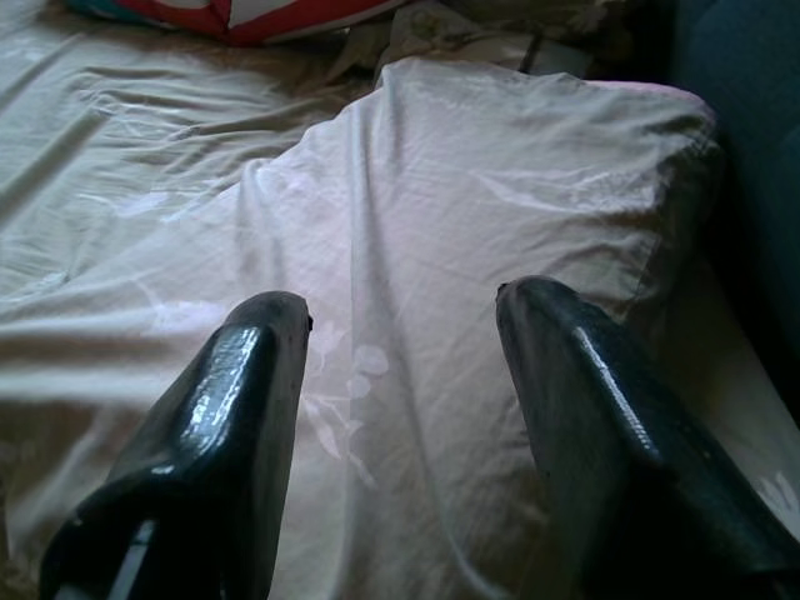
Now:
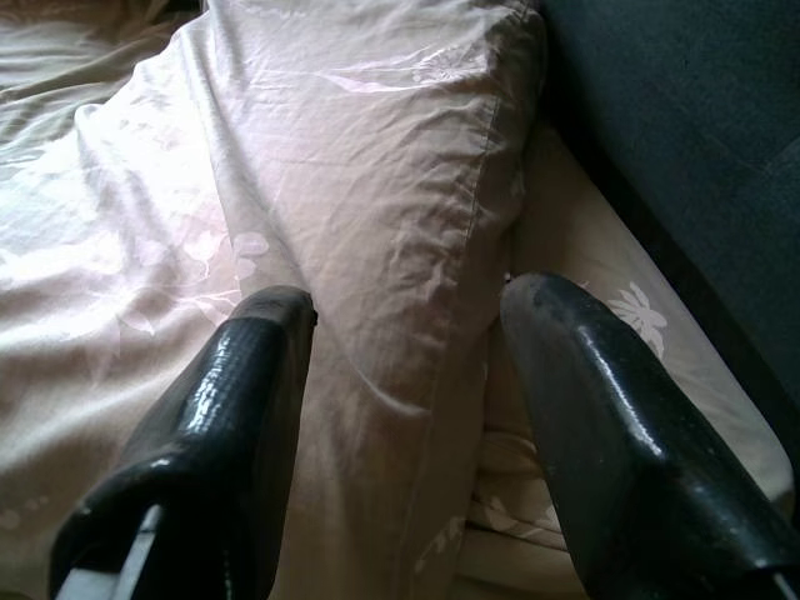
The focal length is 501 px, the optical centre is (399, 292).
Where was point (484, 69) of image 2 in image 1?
[649, 203]
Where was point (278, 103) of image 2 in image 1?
[427, 196]
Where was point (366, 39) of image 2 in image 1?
[528, 145]
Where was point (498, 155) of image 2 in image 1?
[647, 301]
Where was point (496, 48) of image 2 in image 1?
[667, 181]
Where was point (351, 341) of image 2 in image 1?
[450, 498]
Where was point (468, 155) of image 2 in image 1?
[615, 299]
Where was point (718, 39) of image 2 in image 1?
out of view
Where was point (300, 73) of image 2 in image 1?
[455, 169]
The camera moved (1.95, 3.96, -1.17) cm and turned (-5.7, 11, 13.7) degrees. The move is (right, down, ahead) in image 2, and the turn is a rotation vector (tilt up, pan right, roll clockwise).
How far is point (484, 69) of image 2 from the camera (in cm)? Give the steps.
Same point in image 1: (649, 203)
Lens distortion: small
Without the rotation = (649, 203) rotated by (5.7, -11, -13.7) degrees = (512, 115)
Disparity in y = 115 - 69 = 46 px
Pixels from centre = 115 - 292 = -177 px
Depth = (focal length · move down - pixels from centre · move ahead) / disparity = (501 · 3.96 - (-177) · (-1.17)) / 46 = (1983.96 - 207.09) / 46 = 1776.87 / 46 = 38.6 cm
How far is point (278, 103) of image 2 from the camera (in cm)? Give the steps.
Same point in image 1: (427, 196)
Lens distortion: small
Without the rotation = (427, 196) rotated by (5.7, -11, -13.7) degrees = (300, 150)
Disparity in y = 150 - 103 = 47 px
Pixels from centre = 150 - 292 = -142 px
Depth = (focal length · move down - pixels from centre · move ahead) / disparity = (501 · 3.96 - (-142) · (-1.17)) / 47 = (1983.96 - 166.14) / 47 = 1817.82 / 47 = 38.7 cm
